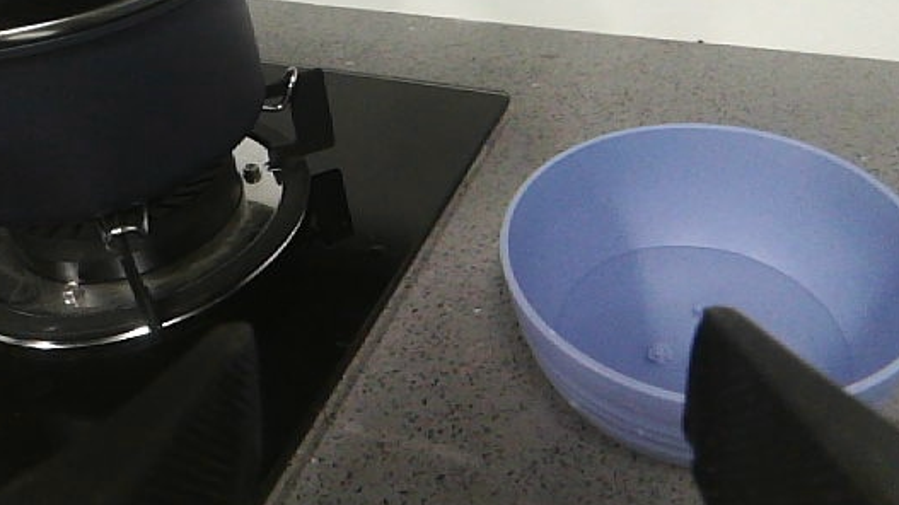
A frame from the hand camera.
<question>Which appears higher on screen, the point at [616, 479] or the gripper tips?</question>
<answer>In the picture, the gripper tips appear higher than the point at [616, 479].</answer>
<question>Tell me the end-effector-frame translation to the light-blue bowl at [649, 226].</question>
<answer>The gripper should go 7.9 cm right, 9.2 cm down and 23.7 cm forward.</answer>
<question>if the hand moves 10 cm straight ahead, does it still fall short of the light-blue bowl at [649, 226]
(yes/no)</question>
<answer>yes</answer>
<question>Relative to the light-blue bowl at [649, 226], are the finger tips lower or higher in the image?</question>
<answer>The finger tips are lower in the image.</answer>
